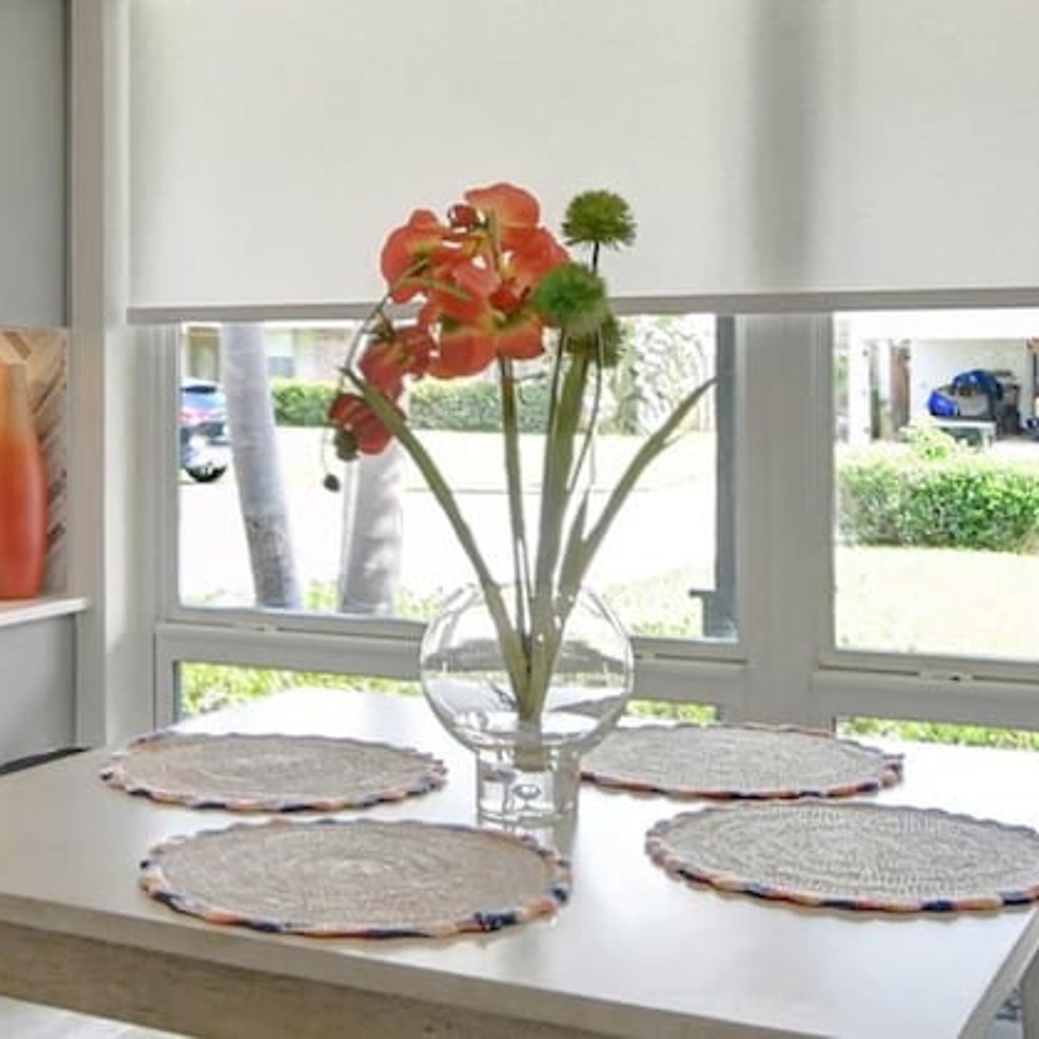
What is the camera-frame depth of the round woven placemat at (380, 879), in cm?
135.9
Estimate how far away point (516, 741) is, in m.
1.519
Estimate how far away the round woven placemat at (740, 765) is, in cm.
174.7
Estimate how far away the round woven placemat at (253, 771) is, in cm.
173.0
